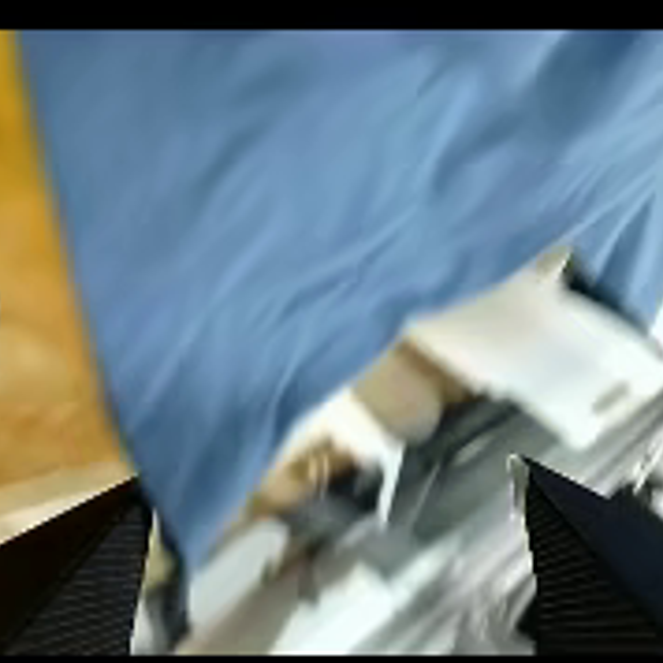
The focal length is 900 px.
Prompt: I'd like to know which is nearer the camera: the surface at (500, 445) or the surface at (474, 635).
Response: Closer: the surface at (500, 445)

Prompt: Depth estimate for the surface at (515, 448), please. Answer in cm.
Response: It's 41.4 cm away.

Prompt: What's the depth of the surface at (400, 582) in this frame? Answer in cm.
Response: Its depth is about 38.7 cm.

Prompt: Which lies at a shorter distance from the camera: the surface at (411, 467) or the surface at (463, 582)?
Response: The closer one is the surface at (411, 467).

